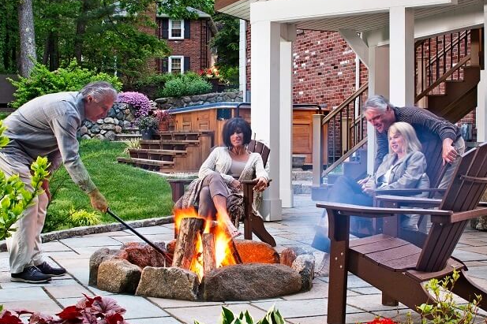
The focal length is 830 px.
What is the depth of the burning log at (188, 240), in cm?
572.7
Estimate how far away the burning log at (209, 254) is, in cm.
567.2
